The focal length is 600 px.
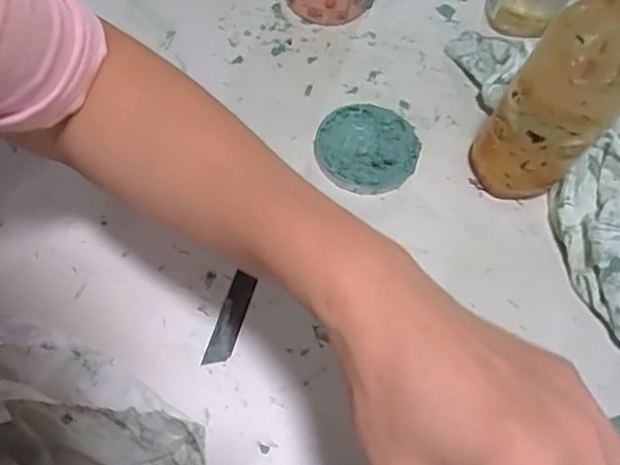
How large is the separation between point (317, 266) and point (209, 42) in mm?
389

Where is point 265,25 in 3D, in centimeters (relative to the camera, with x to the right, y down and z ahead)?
(-4.4, -20.0, 57.7)

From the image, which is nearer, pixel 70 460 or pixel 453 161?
pixel 70 460

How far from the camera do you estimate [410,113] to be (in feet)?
1.77

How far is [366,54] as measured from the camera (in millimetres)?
570

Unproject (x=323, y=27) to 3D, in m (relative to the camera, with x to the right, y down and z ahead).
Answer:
(0.012, -0.198, 0.581)

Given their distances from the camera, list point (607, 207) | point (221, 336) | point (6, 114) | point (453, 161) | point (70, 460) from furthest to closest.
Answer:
point (453, 161) → point (607, 207) → point (221, 336) → point (70, 460) → point (6, 114)

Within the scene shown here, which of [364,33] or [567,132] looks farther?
[364,33]

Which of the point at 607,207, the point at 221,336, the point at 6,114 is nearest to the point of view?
the point at 6,114

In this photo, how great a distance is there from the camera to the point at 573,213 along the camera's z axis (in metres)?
0.48

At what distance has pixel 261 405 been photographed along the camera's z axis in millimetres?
402

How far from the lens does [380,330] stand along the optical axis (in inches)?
8.84

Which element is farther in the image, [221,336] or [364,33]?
[364,33]

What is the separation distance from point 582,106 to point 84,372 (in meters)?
0.36

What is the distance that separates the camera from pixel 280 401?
40.4cm

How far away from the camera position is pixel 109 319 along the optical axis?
0.42 metres

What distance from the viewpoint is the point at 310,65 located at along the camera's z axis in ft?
1.82

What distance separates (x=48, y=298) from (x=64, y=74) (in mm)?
205

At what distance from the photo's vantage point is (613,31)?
380 mm

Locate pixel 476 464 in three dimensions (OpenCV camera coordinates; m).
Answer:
(0.054, 0.076, 0.203)

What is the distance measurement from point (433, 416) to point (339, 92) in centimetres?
38.6

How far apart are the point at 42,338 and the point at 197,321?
4.17 inches

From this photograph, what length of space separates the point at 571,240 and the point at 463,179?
0.306ft
